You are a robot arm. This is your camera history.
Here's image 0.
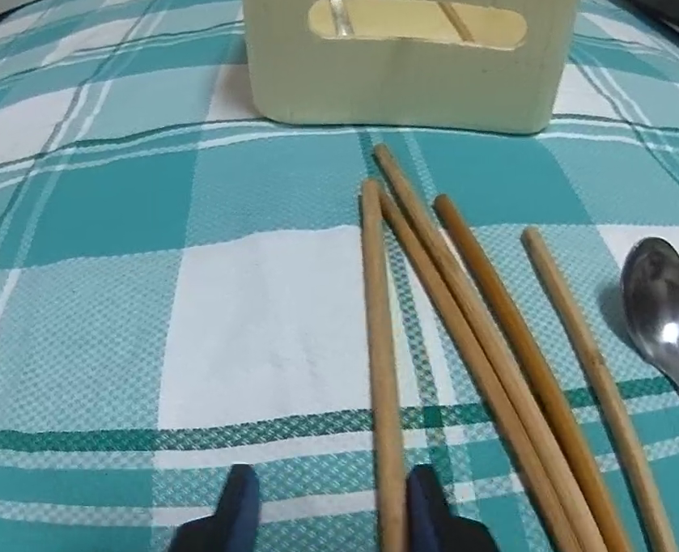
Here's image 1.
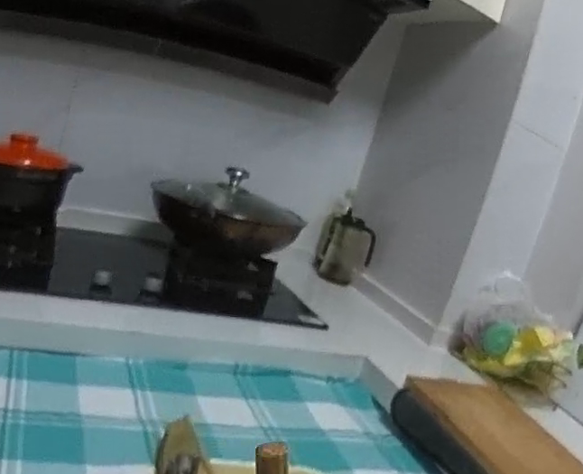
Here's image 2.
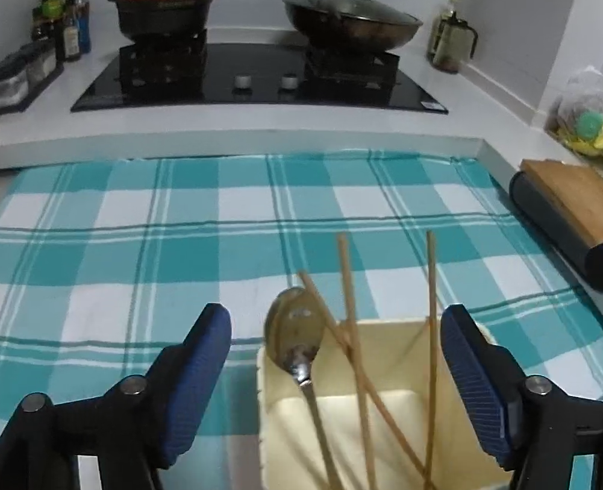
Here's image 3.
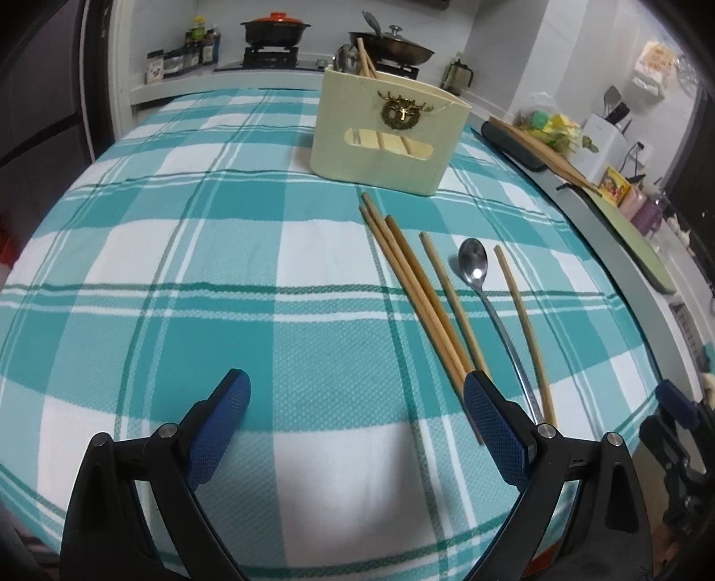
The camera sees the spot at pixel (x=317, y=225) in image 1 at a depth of 151.8 centimetres.
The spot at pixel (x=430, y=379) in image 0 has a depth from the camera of 14.0 centimetres.
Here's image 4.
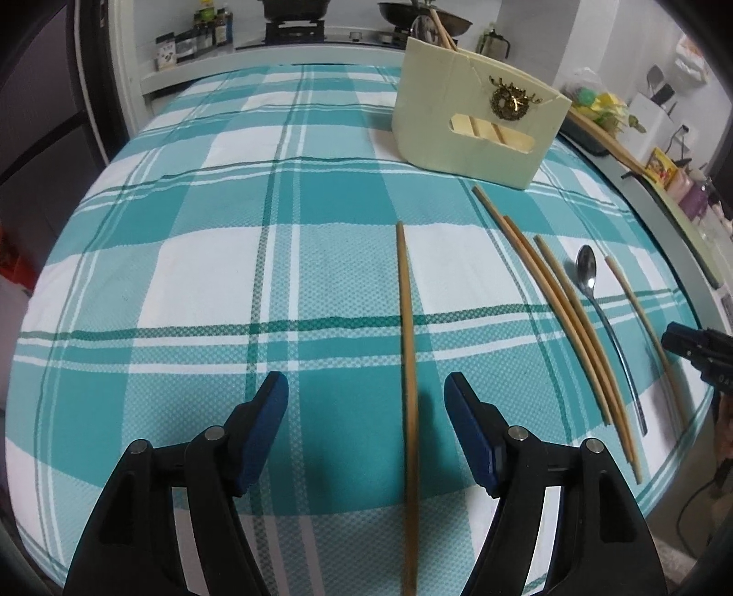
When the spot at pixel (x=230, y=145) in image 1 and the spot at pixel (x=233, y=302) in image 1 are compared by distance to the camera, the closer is the spot at pixel (x=233, y=302) in image 1.
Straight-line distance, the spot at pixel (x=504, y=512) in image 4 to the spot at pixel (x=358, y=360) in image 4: 10.3 centimetres.
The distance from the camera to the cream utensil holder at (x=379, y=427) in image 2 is 29.6 centimetres.
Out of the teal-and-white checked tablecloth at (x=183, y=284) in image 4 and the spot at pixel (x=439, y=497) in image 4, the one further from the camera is the teal-and-white checked tablecloth at (x=183, y=284) in image 4.
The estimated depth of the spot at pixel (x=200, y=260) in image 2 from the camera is 42.2 centimetres.
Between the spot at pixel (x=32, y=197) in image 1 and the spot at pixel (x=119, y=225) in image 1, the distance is 37.9 centimetres.
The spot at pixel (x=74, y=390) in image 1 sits 67.1 centimetres from the camera.
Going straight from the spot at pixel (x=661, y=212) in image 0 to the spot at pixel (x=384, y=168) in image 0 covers 13.5 centimetres.
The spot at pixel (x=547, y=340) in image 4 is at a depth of 16.0 centimetres.
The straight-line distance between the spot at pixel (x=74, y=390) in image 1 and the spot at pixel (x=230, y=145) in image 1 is 82.4 centimetres.
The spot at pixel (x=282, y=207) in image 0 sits 19.3 centimetres from the camera.
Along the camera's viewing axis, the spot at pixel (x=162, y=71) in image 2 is 66.6 centimetres out.
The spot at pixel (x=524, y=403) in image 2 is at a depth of 7.2 centimetres.
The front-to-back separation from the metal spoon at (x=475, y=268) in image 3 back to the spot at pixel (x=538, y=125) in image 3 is 42.4 centimetres.
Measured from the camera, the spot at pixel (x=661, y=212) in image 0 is 20.3 centimetres away.
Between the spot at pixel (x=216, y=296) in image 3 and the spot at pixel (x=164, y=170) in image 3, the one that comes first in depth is the spot at pixel (x=216, y=296) in image 3.
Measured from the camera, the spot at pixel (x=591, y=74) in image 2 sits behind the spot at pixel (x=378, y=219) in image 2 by 10.1 centimetres.
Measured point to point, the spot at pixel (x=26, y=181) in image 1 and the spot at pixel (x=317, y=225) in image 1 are 82.2 centimetres apart.
